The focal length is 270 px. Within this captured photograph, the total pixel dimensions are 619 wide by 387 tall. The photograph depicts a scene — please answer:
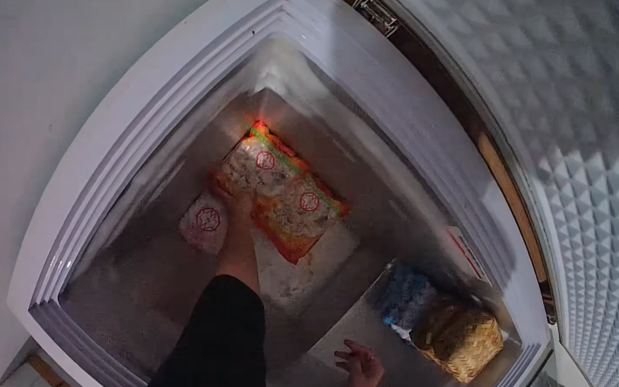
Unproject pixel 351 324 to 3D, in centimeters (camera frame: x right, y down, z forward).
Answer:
(13.1, 39.0, 71.9)

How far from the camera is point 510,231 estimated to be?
10.93 inches

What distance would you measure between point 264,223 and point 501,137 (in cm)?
59.5

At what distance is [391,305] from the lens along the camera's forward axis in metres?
0.652

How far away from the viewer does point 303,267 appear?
0.934 metres

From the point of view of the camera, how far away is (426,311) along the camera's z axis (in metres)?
0.555

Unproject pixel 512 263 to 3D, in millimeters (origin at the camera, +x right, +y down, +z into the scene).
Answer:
(301, 96, 295)

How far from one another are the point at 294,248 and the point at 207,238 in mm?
284

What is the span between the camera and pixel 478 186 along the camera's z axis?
26.3cm

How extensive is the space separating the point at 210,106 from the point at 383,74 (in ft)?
0.630

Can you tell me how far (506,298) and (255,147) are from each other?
0.632 metres

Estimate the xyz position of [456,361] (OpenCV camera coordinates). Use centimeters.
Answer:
(30.6, 33.0, 39.4)

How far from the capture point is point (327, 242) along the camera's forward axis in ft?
3.068

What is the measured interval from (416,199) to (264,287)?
2.478ft

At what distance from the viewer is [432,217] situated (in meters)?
0.345

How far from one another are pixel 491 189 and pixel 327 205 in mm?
483

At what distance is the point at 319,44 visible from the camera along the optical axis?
24.0 centimetres

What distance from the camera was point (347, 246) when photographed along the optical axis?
3.081 feet
